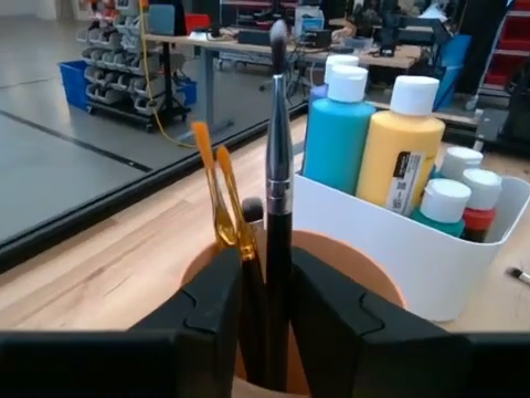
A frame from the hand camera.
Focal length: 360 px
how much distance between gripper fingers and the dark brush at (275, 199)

about 2.6cm

